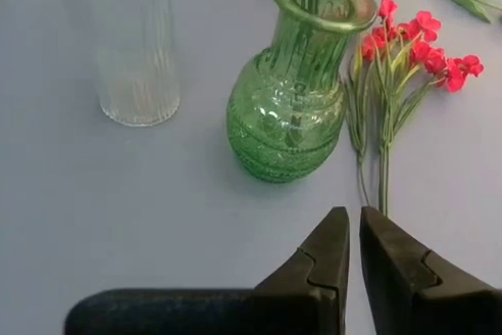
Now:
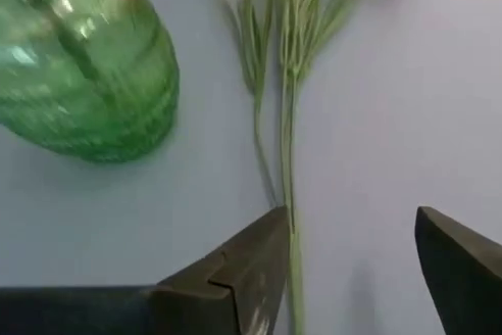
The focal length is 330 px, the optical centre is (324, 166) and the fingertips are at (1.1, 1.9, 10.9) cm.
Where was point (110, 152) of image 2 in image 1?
[270, 176]
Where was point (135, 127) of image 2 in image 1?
[293, 172]
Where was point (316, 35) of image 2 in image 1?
[400, 120]
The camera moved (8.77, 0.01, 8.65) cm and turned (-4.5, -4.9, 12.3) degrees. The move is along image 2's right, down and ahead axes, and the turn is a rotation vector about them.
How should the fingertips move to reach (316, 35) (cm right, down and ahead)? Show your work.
Match in image 1: (400, 120)
Lens distortion: small
With the camera's turn undone = (400, 120) rotated by (4.5, 4.9, -12.3) degrees = (417, 73)
Disparity in x = 417 - 316 = 101 px
Pixels from centre = 417 - 324 = 93 px
Depth = (focal length · move right - pixels from centre · move ahead) / disparity = (330 · 8.77 - 93 · 8.65) / 101 = (2894.1 - 804.45) / 101 = 2089.65 / 101 = 20.7 cm
Right of the camera = (x - centre x) · depth / focal length = (316 - 324) · 20.7 / 330 = -0.5 cm
Down from the camera = (y - centre y) · depth / focal length = (35 - 166) · 20.7 / 330 = -8.2 cm
From the fingertips = (right, down, depth) - fingertips = (-0.5, -8.2, 20.7) - (1.1, 1.9, 10.9) = (-1.6, -10.1, 9.8) cm
Between the fingers? no
